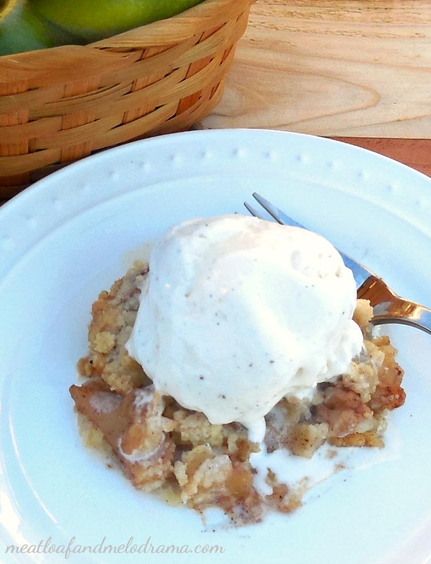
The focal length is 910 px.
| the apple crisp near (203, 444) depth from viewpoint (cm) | 27.9 |
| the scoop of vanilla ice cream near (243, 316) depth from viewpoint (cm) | 26.5 |
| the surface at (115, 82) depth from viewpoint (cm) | 31.1 |
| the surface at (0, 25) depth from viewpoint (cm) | 29.8 |
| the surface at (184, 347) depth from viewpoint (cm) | 27.1 |
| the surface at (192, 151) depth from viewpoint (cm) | 34.0 |
